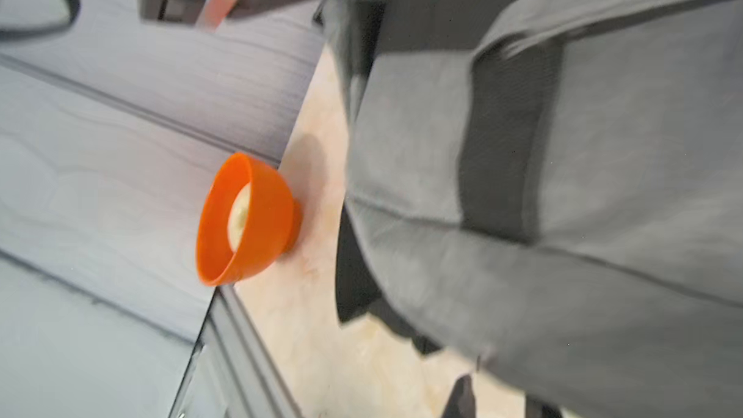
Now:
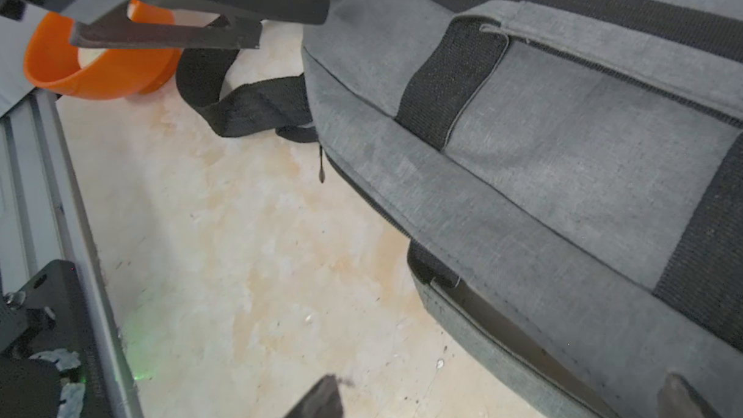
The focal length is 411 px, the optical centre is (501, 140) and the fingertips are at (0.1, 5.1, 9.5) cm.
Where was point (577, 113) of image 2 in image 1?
[721, 93]
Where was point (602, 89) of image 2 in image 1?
out of view
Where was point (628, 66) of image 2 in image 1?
out of view
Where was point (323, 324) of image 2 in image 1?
out of view
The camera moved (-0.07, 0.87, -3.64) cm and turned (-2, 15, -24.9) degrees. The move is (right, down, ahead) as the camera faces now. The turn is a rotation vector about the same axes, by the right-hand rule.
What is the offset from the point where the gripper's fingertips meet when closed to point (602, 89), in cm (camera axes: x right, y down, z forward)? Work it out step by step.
Same point in image 1: out of view, so can't triangulate
Estimated depth: about 15.1 cm
Right of the camera = (x - centre x) * depth / focal length = (602 - 501) * 15.1 / 411 = 3.7 cm
Down from the camera = (y - centre y) * depth / focal length = (89 - 140) * 15.1 / 411 = -1.9 cm
Offset = (right, down, depth) - fingertips = (3.7, -1.9, 15.1) - (0.1, 5.1, 9.5) = (3.6, -7.0, 5.6) cm
If I closed now, would that point be between the fingertips? no
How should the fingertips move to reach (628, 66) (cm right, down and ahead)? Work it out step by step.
Same point in image 1: out of view, so can't triangulate
Estimated depth: about 14.6 cm
Right of the camera: about 4.5 cm
Down from the camera: about -2.4 cm
Offset = (right, down, depth) - fingertips = (4.5, -2.4, 14.6) - (0.1, 5.1, 9.5) = (4.4, -7.5, 5.1) cm
If I closed now, would that point be between the fingertips? no
